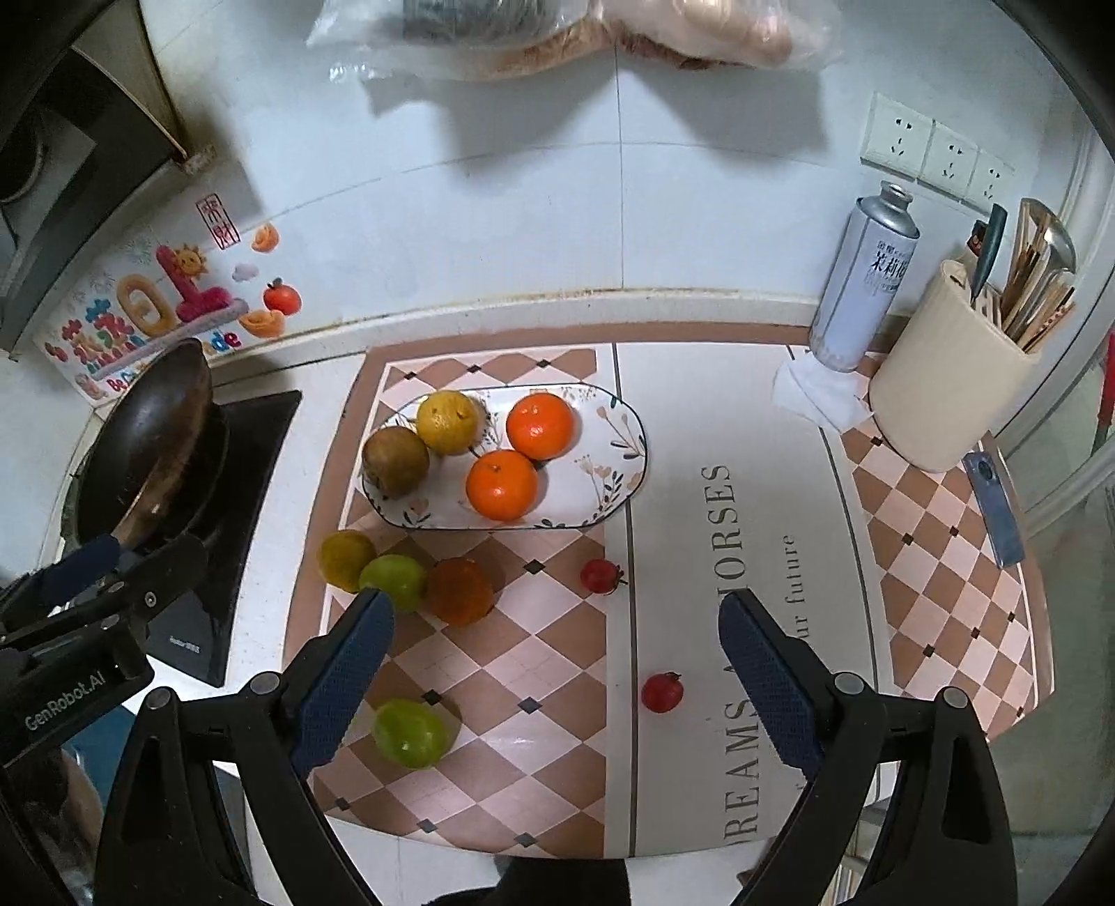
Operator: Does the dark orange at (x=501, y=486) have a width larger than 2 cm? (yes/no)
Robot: yes
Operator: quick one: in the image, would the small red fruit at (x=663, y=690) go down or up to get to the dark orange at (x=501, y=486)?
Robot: up
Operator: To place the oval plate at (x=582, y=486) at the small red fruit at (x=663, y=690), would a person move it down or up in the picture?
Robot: down
